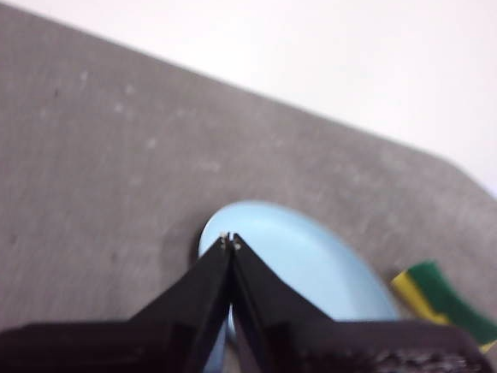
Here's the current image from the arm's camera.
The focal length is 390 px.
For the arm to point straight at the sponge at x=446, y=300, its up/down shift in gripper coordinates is 20.8 cm down.
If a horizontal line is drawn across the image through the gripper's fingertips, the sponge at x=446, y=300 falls below it.
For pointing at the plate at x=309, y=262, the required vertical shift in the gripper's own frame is down.
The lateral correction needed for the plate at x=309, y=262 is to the right.
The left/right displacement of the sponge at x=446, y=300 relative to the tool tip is 23.2 cm to the right.
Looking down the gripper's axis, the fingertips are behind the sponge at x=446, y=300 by 22.7 cm.
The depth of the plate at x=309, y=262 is 41.5 cm.
